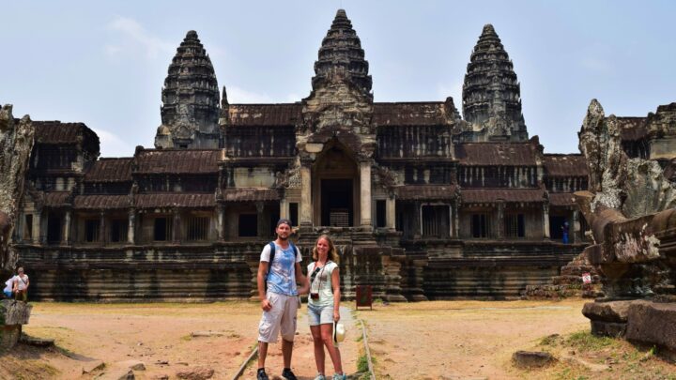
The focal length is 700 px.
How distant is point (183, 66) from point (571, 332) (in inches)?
2305

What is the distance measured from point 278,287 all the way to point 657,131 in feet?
122

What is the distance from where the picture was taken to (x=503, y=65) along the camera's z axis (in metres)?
64.8

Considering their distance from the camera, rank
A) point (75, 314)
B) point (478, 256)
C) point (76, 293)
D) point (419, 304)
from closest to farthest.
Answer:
point (75, 314)
point (419, 304)
point (76, 293)
point (478, 256)

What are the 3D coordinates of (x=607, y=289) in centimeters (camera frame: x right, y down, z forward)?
(396, 146, 1023)

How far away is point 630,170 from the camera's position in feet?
37.9

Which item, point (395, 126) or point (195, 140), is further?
point (195, 140)

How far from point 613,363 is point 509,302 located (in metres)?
19.0

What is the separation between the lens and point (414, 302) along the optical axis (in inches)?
1076

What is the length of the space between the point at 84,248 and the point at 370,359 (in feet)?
105

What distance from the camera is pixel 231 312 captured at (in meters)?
22.6

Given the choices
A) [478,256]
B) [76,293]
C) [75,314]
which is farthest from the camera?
[478,256]

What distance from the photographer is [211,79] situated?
65.7 m

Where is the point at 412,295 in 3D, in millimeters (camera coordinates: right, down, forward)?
(3067, 4321, 28609)

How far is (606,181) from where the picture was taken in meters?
11.7

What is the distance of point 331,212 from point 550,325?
2219cm

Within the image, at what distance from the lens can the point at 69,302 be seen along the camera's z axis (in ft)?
98.7

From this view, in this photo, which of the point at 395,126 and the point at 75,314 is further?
the point at 395,126

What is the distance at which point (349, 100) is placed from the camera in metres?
34.2

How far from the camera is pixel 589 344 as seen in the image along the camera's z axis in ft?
31.5

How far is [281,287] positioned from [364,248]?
18480 millimetres

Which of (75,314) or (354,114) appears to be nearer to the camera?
(75,314)

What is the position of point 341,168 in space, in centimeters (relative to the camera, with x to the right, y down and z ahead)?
(17, -111, 3569)
